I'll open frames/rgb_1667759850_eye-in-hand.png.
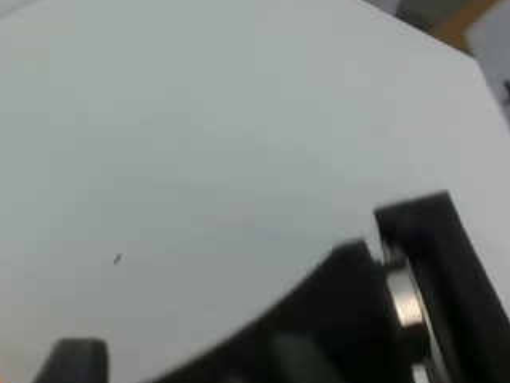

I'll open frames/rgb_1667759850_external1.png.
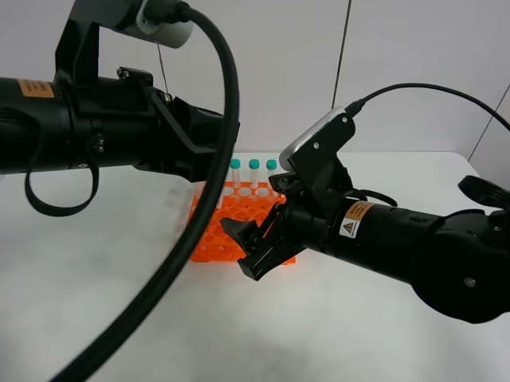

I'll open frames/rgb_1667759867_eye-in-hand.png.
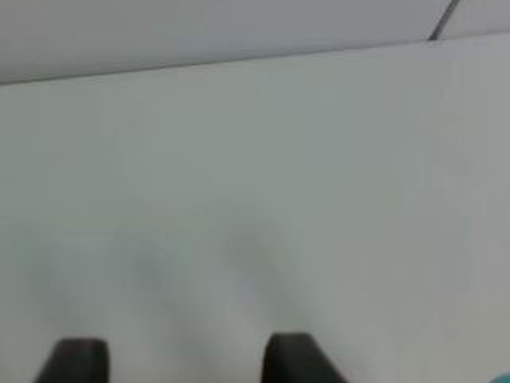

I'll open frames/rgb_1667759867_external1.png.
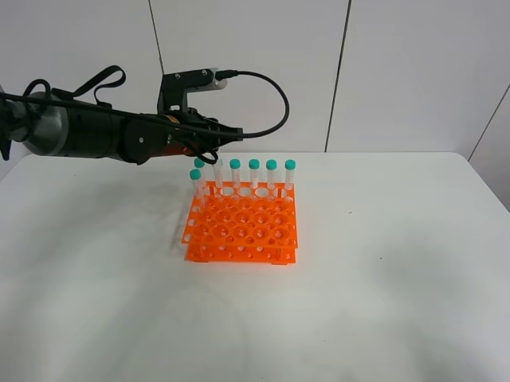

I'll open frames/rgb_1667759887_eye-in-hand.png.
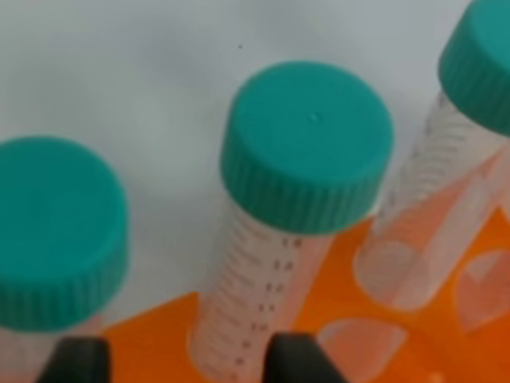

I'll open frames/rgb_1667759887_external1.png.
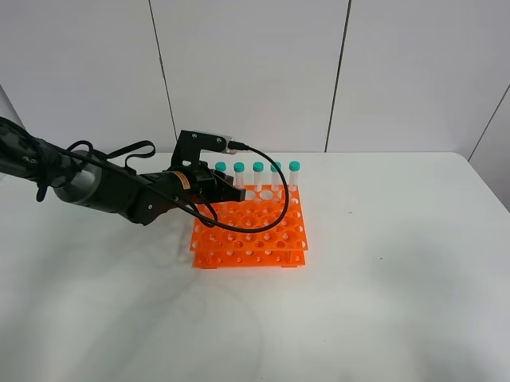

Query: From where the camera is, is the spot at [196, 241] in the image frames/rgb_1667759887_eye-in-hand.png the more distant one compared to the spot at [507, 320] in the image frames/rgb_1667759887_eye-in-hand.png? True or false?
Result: True.
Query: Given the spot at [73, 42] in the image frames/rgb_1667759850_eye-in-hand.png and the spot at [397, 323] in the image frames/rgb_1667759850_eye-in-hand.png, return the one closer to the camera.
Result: spot at [397, 323] in the image frames/rgb_1667759850_eye-in-hand.png
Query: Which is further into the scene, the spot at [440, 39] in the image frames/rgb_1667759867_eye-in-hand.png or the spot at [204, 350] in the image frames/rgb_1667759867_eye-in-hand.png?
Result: spot at [440, 39] in the image frames/rgb_1667759867_eye-in-hand.png
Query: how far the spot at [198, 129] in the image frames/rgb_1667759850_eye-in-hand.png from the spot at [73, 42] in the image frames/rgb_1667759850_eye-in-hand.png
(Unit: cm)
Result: 12.6
